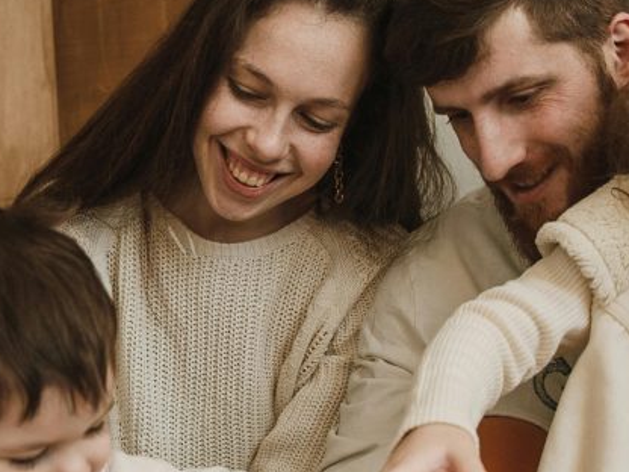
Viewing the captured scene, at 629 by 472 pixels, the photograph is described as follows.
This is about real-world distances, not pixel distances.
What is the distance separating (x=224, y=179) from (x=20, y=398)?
0.50m

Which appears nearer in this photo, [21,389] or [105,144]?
[21,389]

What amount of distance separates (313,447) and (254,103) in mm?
384

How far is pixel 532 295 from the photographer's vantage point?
110 cm

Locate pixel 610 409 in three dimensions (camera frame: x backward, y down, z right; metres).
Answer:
(-1.08, 0.16, 0.27)

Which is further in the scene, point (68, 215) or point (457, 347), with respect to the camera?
point (68, 215)

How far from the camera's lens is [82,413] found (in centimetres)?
93

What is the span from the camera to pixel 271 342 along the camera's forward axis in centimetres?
142

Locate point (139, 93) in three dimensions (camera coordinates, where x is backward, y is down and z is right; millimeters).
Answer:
(-1447, -165, -202)

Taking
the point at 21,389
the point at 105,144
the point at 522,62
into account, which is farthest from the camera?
the point at 105,144

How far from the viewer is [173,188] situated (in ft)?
4.90

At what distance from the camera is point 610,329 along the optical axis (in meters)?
1.11

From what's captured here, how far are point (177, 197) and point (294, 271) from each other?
6.9 inches

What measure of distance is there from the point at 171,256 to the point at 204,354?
0.41ft

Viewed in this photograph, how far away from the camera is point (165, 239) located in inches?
57.4

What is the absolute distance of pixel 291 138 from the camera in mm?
1339

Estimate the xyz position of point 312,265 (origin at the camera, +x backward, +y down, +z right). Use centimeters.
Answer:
(-145, 4, 0)

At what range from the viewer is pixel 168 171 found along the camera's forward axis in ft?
4.76

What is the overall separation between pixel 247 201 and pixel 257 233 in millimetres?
113

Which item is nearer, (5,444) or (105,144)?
(5,444)

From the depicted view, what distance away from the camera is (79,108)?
76.6 inches

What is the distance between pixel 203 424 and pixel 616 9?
2.14 ft

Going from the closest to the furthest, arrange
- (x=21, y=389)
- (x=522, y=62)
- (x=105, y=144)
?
1. (x=21, y=389)
2. (x=522, y=62)
3. (x=105, y=144)
